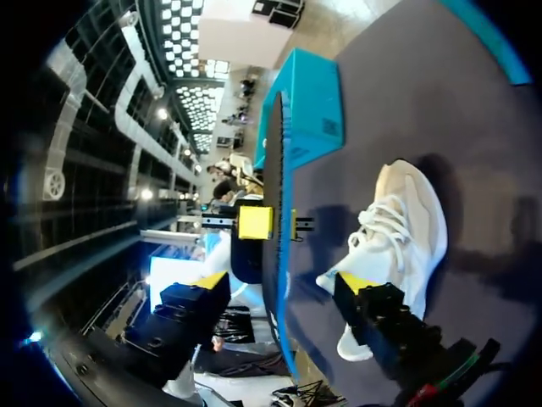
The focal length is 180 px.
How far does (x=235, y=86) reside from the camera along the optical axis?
559.5 cm

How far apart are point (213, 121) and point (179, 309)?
812.2 centimetres

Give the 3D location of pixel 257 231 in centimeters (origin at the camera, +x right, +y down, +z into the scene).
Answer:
(-1.9, 1.6, 12.7)

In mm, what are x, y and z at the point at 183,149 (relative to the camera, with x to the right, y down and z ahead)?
(-4616, -2718, 7010)

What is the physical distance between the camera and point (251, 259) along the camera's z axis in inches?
8.41

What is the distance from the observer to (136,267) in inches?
189.61

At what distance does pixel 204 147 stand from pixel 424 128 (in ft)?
26.889

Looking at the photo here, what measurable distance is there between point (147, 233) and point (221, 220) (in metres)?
7.623

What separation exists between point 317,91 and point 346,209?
29.9 cm

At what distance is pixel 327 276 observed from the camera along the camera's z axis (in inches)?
6.77

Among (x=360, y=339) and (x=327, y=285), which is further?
(x=327, y=285)

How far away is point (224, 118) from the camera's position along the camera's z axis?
6340 mm

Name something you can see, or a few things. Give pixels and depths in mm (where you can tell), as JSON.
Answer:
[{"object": "shoe", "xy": [398, 246], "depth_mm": 157}, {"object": "insole", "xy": [275, 238]}]

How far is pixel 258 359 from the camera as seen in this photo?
1754 mm

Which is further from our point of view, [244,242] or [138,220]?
[138,220]

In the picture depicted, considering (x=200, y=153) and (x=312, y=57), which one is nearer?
(x=312, y=57)

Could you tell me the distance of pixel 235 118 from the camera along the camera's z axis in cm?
626.9

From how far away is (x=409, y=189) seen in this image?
178mm
